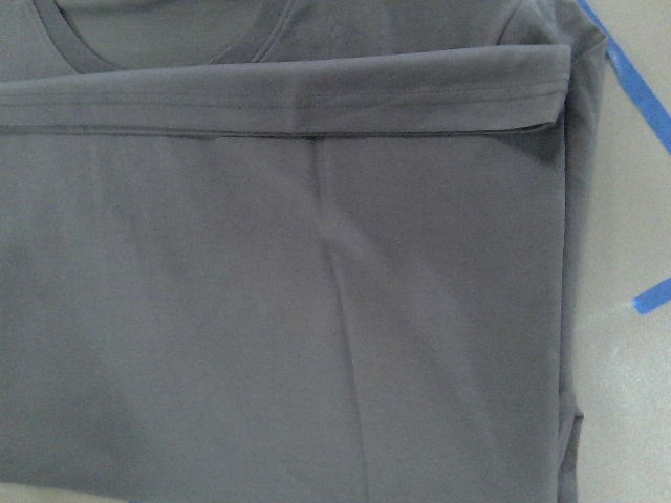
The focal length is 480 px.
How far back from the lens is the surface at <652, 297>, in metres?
Around 0.25 metres.
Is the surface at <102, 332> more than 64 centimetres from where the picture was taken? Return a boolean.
False
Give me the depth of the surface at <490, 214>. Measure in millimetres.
About 267 millimetres from the camera.
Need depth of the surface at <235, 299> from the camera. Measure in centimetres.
30 centimetres.
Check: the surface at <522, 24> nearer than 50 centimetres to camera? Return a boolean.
True
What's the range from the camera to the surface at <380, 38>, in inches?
Close to 11 inches.
